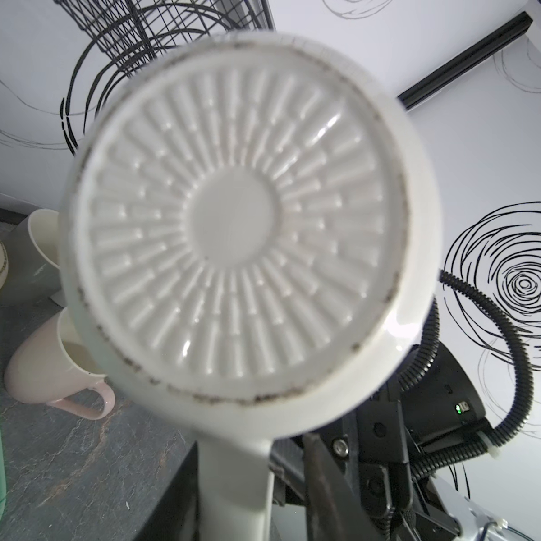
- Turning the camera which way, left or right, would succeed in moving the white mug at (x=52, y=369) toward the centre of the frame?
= left
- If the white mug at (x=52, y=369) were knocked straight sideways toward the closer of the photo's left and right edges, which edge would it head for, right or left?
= left
